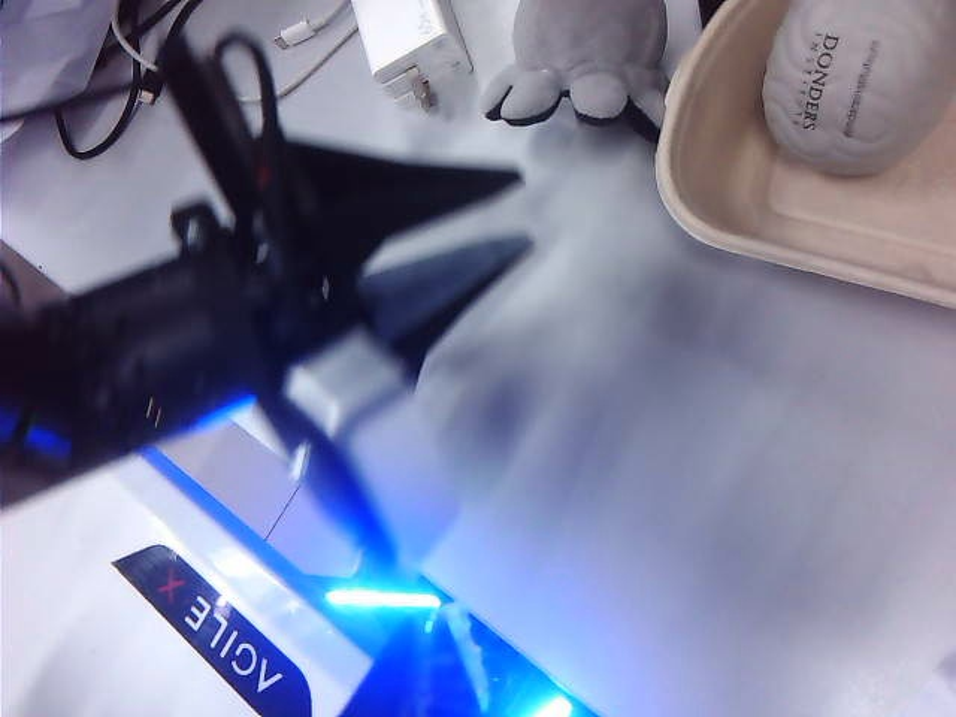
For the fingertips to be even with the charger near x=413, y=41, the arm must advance 0.291 meters.
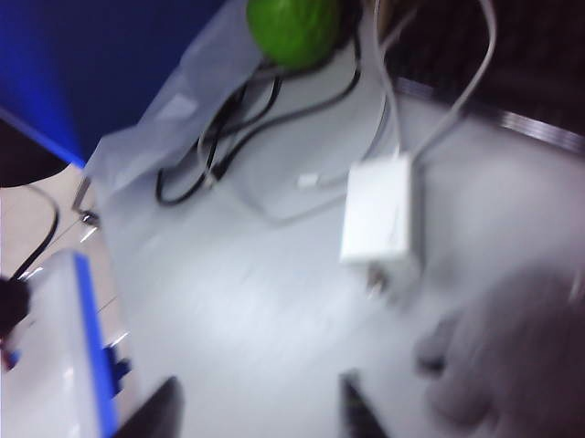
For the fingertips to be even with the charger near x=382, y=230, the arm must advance 0.143 meters.
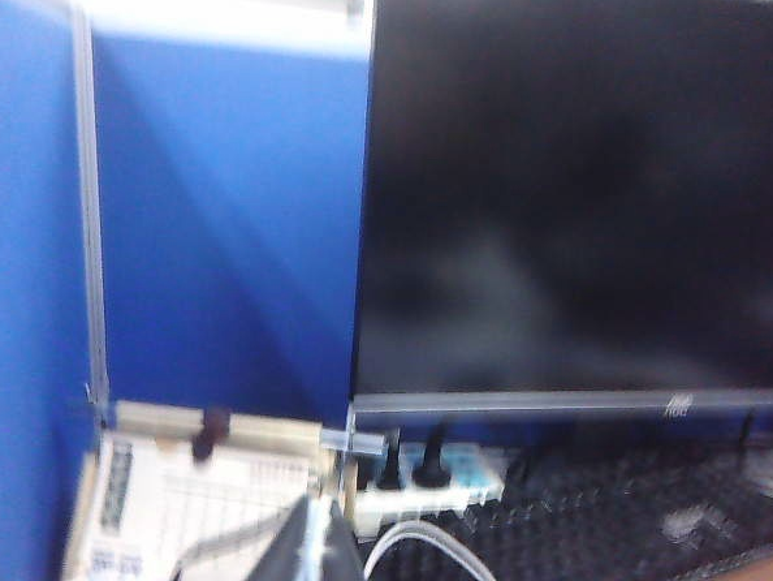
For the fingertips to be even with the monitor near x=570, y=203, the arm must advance 0.385 meters.
